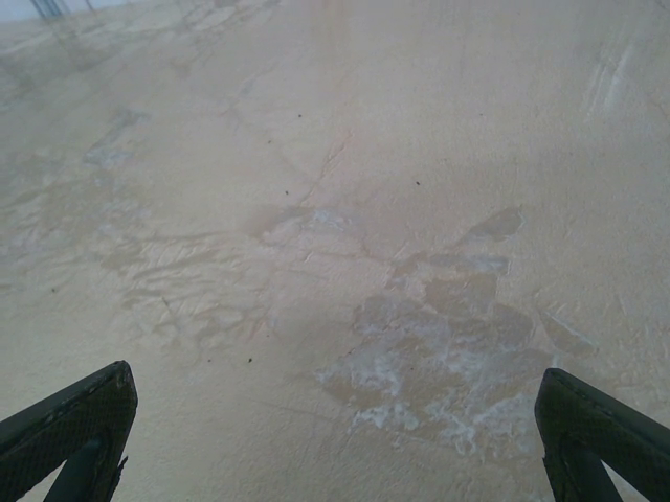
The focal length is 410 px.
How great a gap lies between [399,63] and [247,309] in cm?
19.5

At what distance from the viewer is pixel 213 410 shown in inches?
5.99

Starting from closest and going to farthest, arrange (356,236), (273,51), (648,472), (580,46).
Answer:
(648,472), (356,236), (580,46), (273,51)

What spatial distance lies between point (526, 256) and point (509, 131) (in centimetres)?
8.2

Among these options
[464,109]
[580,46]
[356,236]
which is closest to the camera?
[356,236]

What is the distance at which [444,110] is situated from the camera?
0.24 metres

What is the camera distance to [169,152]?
0.25 m

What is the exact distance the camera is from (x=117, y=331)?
0.585 feet

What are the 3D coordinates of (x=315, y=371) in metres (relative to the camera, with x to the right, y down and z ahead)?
(-0.006, 0.047, 0.156)

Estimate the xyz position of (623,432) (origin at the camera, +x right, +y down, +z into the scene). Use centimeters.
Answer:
(4.8, 3.0, 6.7)

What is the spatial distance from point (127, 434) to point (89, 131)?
0.811 ft

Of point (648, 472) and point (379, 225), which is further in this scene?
point (379, 225)

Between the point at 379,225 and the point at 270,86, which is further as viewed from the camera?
the point at 270,86

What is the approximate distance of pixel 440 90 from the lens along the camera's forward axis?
9.80 inches

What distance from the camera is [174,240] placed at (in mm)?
205

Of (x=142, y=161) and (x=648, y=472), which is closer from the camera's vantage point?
(x=648, y=472)

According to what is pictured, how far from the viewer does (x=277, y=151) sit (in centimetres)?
23.6

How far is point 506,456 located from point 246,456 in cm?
8.6

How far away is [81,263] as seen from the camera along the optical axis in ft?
0.67

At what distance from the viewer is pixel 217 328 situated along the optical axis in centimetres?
17.2

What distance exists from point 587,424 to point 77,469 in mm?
98

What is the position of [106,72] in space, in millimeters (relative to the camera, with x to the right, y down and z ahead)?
(-178, -138, 321)

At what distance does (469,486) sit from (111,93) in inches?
12.88
